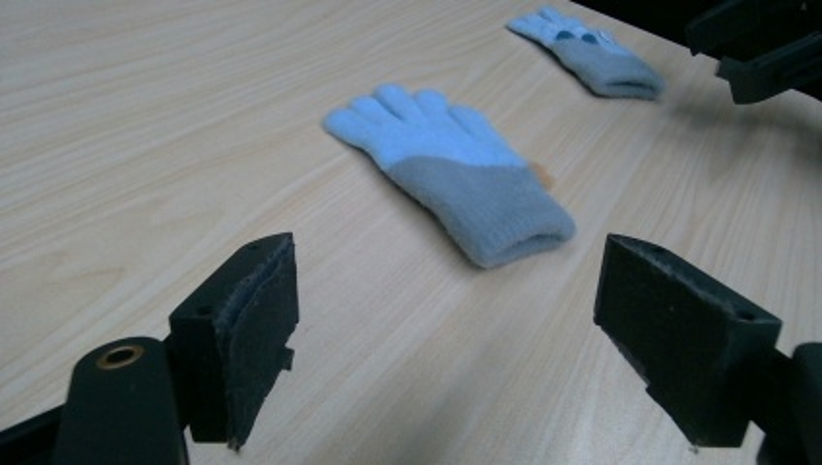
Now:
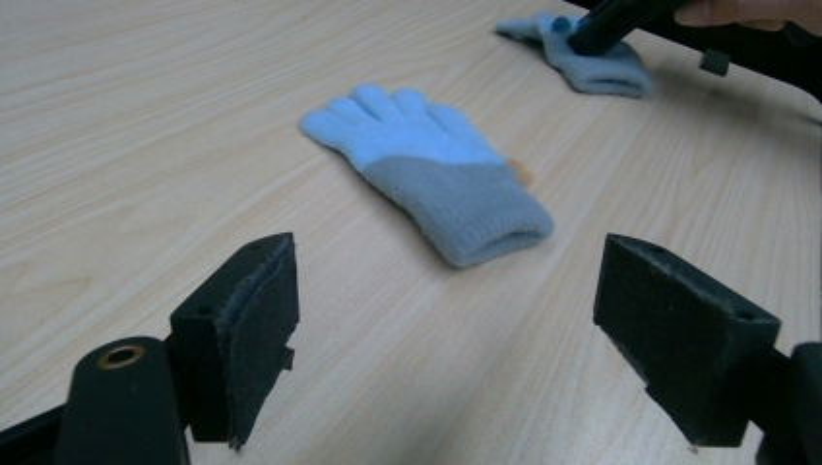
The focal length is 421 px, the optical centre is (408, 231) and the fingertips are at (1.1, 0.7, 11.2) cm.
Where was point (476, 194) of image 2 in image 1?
[499, 196]
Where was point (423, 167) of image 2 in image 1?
[447, 168]
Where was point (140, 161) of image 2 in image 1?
[168, 155]
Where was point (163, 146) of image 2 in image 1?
[191, 140]
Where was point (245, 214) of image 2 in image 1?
[272, 209]
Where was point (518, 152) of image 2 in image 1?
[539, 154]
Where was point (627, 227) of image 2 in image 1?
[645, 233]
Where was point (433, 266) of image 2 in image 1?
[457, 266]
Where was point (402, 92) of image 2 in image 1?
[423, 92]
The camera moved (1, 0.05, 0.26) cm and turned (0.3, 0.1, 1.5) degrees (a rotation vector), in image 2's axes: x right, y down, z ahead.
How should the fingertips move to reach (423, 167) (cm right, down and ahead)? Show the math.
Same point in image 1: (447, 168)
Lens distortion: small
With the camera's turn undone = (447, 168) rotated by (-0.3, -0.1, -1.5) degrees = (445, 169)
Parallax in x = 445 − 423 = 22 px
Pixels from centre = 445 − 408 = 37 px
Depth = (focal length × move right − pixels from centre × move ahead) ÷ parallax = (421 × 1 − 37 × 0.26) ÷ 22 = (421 − 9.62) ÷ 22 = 411.38 ÷ 22 = 18.7 cm
Right of the camera = (x − centre x) × depth ÷ focal length = (423 − 408) × 18.7 ÷ 421 = 0.7 cm
Down from the camera = (y − centre y) × depth ÷ focal length = (167 − 231) × 18.7 ÷ 421 = -2.8 cm
Offset = (right, down, depth) − fingertips = (0.7, -2.8, 18.7) − (1.1, 0.7, 11.2) = (-0.4, -3.5, 7.5) cm
Is that point where the fingertips would close? no
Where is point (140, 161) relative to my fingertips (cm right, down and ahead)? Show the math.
Same point in image 1: (168, 155)
Lens distortion: small
With the camera's turn undone = (168, 155) rotated by (-0.3, -0.1, -1.5) degrees = (165, 164)
Parallax in x = 165 − 140 = 25 px
Pixels from centre = 165 − 408 = -243 px
Depth = (focal length × move right − pixels from centre × move ahead) ÷ parallax = (421 × 1 − (-243) × 0.26) ÷ 25 = (421 − (-63.18)) ÷ 25 = 484.18 ÷ 25 = 19.4 cm
Right of the camera ≈ -12.5 cm
Down from the camera ≈ -3.3 cm
Offset = (right, down, depth) − fingertips = (-12.5, -3.3, 19.4) − (1.1, 0.7, 11.2) = (-13.6, -4.0, 8.2) cm
Is that point where the fingertips would close? no
